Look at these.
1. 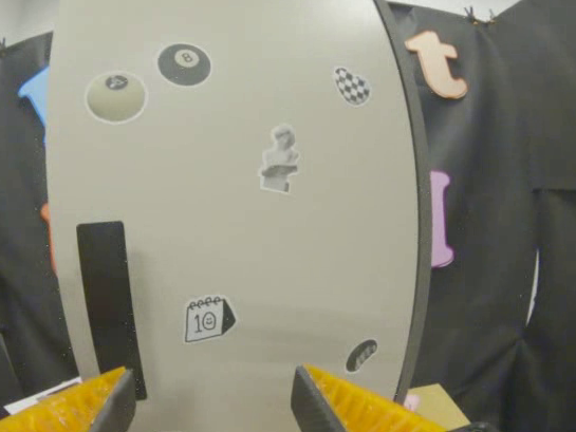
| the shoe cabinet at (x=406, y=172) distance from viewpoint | 37.5 cm |
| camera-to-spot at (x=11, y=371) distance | 74.8 cm |
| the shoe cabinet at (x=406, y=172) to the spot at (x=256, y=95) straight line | 19.6 cm |
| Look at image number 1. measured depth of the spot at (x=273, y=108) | 29.5 cm |
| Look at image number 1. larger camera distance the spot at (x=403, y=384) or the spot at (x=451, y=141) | the spot at (x=451, y=141) |
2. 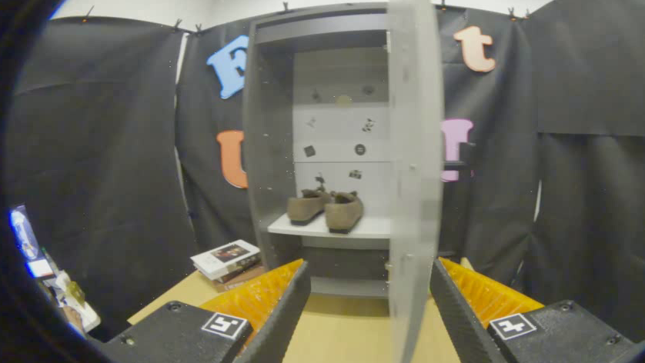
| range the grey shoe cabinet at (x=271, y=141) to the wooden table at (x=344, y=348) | 70.5 cm |
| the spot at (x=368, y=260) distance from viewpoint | 81.0 cm |
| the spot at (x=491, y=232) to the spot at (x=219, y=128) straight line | 144.9 cm |
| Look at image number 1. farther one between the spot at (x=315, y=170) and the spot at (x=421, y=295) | the spot at (x=421, y=295) |
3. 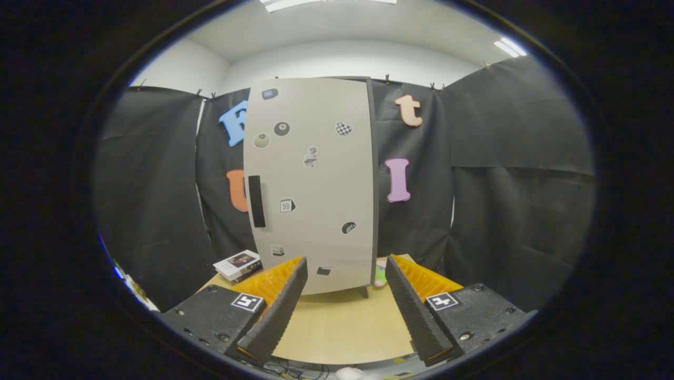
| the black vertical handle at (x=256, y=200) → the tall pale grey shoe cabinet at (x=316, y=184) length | 17.6 cm |
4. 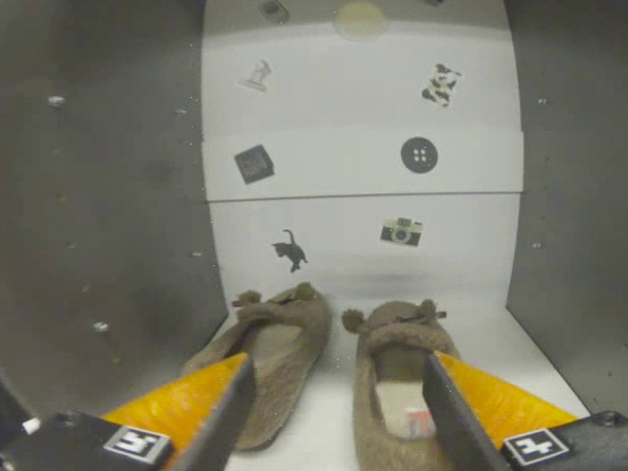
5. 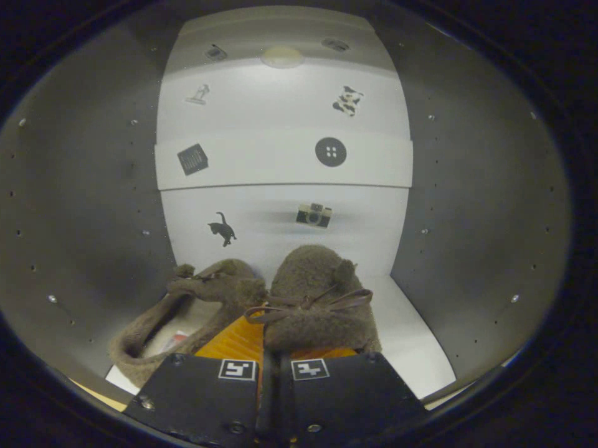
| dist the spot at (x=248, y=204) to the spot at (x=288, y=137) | 11.5 cm |
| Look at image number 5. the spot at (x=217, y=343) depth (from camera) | 7.8 cm |
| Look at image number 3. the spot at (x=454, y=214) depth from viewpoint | 102.0 cm |
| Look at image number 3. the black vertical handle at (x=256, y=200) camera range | 41.9 cm |
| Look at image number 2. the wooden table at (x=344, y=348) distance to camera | 52.5 cm |
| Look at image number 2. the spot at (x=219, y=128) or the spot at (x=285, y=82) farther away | the spot at (x=219, y=128) |
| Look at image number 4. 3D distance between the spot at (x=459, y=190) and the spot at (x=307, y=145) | 18.7 cm |
